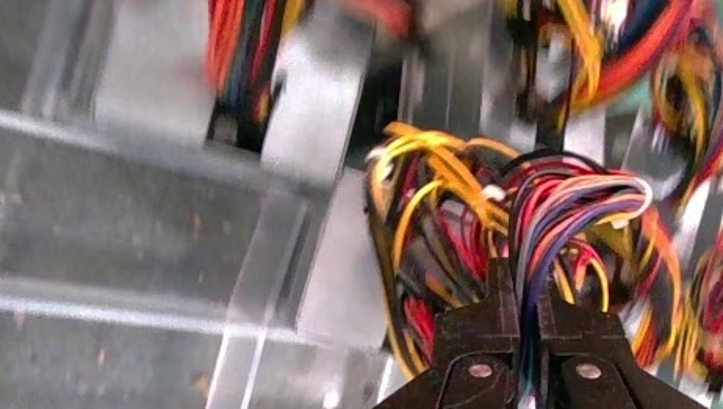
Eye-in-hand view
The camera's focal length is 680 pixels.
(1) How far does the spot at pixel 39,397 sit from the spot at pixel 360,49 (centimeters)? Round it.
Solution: approximately 25 centimeters
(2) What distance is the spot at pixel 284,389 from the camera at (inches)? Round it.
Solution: approximately 17 inches
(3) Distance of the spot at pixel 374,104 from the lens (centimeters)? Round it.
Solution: approximately 37 centimeters
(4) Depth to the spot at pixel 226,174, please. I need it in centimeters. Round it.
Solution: approximately 40 centimeters
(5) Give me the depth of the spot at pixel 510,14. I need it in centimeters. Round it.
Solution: approximately 30 centimeters
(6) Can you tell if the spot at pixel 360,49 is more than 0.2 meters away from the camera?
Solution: yes
